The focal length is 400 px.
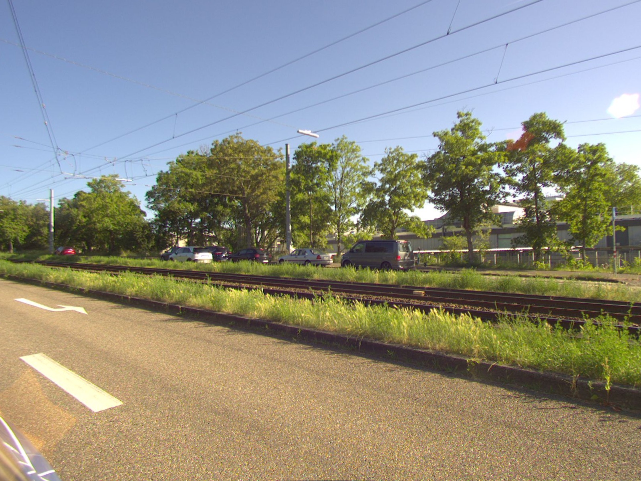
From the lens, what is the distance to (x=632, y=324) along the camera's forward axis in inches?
280

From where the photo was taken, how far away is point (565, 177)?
2334cm

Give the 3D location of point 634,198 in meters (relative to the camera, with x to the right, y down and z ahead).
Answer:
(60.00, -7.81, 74.65)

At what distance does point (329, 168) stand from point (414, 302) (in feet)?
105

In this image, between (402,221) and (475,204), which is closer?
(475,204)

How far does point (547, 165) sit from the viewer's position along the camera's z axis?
25410mm

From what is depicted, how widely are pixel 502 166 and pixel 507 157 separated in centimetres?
279

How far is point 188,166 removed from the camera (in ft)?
166

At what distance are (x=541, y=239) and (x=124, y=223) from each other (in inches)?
2438

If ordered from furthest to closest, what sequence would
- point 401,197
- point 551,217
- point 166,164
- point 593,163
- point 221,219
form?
point 221,219 > point 166,164 > point 401,197 > point 551,217 > point 593,163

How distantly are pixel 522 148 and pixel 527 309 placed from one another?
20.9 m

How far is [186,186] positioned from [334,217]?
76.2ft

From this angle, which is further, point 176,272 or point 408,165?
point 408,165

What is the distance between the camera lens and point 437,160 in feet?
84.2

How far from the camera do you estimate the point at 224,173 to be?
3816 centimetres

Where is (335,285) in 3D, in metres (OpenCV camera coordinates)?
(0.56, 1.62, 14.90)

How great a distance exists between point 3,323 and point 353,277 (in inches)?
433

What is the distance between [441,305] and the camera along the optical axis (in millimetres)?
9507

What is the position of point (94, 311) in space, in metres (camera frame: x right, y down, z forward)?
(-5.27, 1.61, 9.49)

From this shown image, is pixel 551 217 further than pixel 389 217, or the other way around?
pixel 389 217

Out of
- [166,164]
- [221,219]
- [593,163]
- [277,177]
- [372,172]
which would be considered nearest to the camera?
[593,163]

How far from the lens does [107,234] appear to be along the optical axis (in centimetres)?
6613

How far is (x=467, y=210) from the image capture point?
85.2ft
